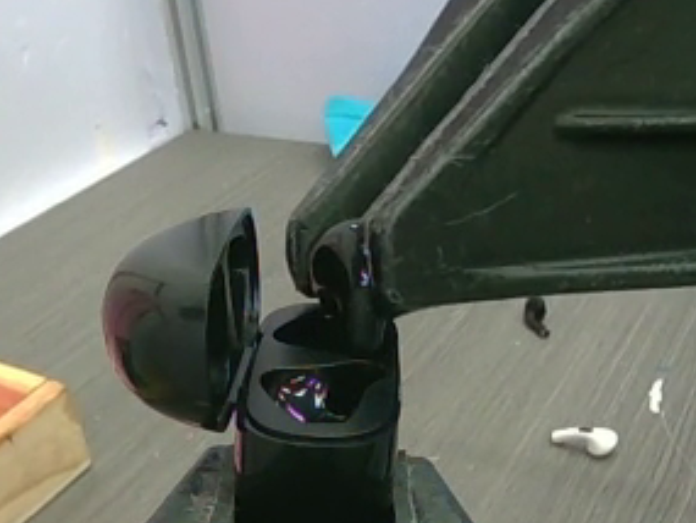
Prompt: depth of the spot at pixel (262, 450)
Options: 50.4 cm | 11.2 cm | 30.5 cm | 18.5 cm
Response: 11.2 cm

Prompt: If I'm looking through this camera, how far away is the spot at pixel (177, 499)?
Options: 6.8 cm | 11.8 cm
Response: 11.8 cm

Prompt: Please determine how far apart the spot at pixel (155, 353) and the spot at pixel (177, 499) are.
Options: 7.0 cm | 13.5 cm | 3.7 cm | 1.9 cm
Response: 1.9 cm

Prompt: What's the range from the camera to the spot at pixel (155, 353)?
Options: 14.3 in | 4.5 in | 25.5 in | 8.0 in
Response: 4.5 in

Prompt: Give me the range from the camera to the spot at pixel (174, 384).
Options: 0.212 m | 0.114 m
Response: 0.114 m

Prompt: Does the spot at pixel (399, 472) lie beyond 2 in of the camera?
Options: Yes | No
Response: Yes

